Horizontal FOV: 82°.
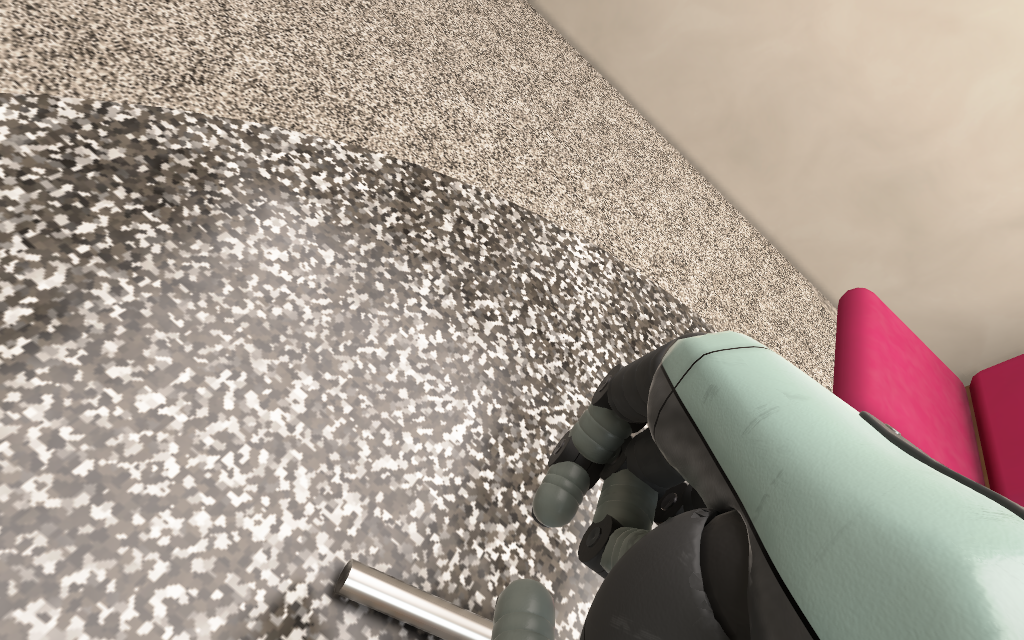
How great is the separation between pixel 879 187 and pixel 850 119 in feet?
1.006

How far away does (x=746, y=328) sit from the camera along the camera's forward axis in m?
2.172

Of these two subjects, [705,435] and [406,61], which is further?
[406,61]

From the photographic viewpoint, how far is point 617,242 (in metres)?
1.986

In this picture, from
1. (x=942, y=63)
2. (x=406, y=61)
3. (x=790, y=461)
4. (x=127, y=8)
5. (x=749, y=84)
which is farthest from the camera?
(x=749, y=84)

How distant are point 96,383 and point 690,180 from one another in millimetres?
2558

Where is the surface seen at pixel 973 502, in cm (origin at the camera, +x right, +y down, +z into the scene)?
(5.7, 2.3, 7.3)

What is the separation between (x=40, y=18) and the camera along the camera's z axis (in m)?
1.215

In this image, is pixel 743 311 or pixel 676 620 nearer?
pixel 676 620

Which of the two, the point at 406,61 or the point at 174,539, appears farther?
the point at 406,61

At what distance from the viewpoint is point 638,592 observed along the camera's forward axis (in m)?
0.094

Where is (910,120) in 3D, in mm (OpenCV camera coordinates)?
(1484, -743, 2204)

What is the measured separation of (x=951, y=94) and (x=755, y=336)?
1096 millimetres

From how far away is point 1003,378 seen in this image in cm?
147.9

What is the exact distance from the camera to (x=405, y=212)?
0.430 m

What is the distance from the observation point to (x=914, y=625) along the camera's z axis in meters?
0.063

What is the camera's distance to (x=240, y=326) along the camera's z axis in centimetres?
31.8

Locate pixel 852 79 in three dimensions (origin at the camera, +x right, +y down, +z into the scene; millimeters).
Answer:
(1273, -899, 2212)

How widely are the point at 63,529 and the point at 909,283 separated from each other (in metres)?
2.967

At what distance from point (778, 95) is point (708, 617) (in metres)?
2.653

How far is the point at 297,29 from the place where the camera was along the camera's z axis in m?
1.638

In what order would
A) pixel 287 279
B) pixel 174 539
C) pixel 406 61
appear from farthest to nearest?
pixel 406 61 > pixel 287 279 > pixel 174 539

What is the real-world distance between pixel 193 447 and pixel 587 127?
86.76 inches
